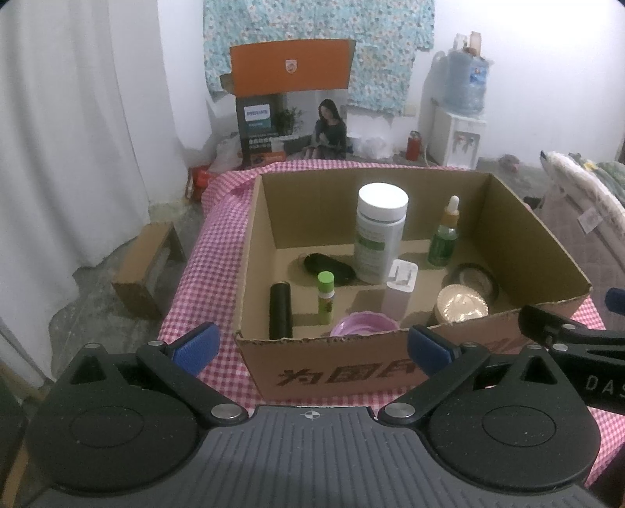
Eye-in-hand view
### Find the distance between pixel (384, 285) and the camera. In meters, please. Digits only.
0.346

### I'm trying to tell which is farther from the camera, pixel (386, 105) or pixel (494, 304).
pixel (386, 105)

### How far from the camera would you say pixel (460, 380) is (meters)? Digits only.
0.071

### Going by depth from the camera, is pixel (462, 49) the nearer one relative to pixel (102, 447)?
No.

